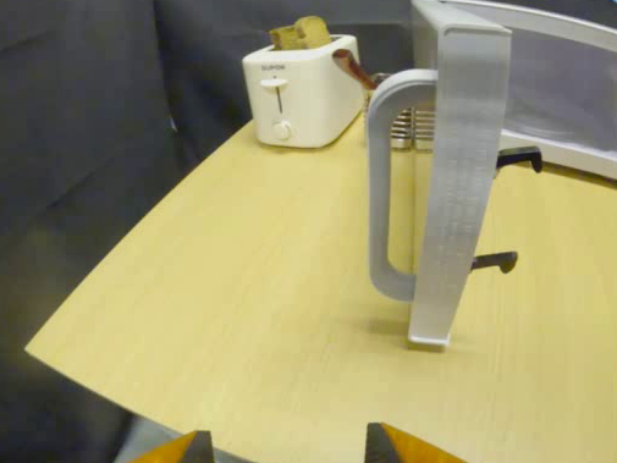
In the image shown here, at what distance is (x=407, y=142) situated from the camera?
0.543 metres

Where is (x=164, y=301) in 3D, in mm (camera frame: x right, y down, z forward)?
(-141, 76, 356)

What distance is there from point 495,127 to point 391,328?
8.29 inches

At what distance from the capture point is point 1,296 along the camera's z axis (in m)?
0.549

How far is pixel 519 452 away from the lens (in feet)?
0.669

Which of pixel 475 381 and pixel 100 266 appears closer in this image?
pixel 475 381

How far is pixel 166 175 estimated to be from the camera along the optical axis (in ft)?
3.061

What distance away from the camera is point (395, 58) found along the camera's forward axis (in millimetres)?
811

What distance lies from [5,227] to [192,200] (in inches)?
15.80

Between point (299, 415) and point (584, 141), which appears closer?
point (299, 415)

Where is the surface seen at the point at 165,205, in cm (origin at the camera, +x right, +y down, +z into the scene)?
(-19.1, -4.2, 49.7)

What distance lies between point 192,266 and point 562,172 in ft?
1.735

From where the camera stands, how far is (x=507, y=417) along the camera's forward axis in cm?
22.9

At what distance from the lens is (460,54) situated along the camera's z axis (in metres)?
0.141

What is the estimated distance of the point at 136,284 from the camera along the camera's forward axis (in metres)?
0.378

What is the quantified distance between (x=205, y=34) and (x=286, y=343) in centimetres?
87.0

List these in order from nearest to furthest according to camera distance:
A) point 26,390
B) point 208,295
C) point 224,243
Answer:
1. point 208,295
2. point 224,243
3. point 26,390

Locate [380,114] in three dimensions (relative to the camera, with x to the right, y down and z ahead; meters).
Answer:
(0.036, -0.067, 0.185)

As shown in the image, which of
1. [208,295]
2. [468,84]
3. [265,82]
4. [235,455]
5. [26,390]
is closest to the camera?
[468,84]

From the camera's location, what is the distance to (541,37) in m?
0.356

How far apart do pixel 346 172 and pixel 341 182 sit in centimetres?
2.6

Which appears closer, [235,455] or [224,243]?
[235,455]

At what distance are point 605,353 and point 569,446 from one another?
10.5 centimetres
